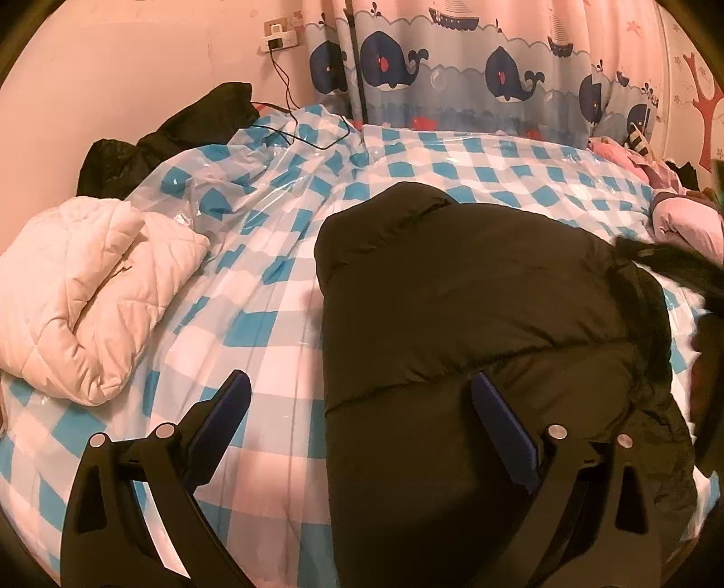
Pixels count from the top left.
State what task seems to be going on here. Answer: Someone seems to be folding or arranging jackets on a covered surface.
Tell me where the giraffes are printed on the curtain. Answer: The curtain is printed with whales and boats, not giraffes.
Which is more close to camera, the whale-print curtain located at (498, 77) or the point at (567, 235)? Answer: the point at (567, 235)
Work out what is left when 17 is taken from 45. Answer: 28 is left
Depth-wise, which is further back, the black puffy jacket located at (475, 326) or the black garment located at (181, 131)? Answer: the black garment
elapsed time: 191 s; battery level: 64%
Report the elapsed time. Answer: The elapsed time is 191 seconds.
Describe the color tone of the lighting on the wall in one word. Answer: Warm
